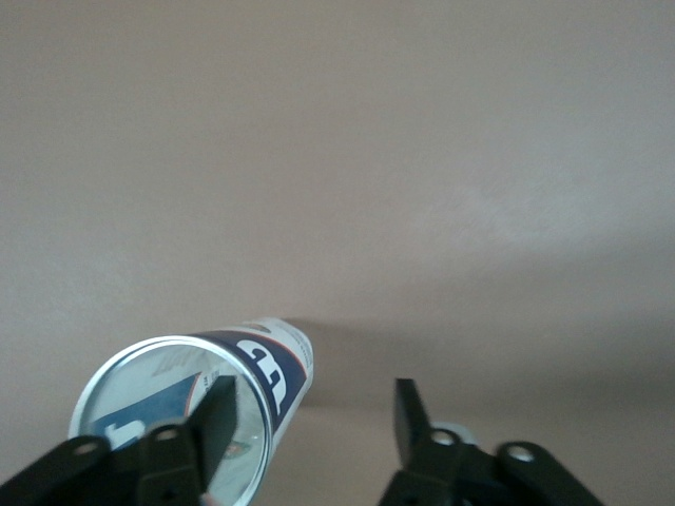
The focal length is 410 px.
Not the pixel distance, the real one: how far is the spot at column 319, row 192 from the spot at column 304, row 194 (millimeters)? approximately 14 mm
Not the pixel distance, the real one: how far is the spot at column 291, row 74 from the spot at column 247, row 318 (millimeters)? approximately 231 mm
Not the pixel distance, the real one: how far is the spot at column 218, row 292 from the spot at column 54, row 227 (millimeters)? approximately 168 mm
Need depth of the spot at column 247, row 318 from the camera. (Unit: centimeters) approximately 36.1 cm
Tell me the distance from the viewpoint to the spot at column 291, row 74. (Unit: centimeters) approximately 38.4 cm
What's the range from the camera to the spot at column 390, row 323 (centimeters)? approximately 35.6 cm
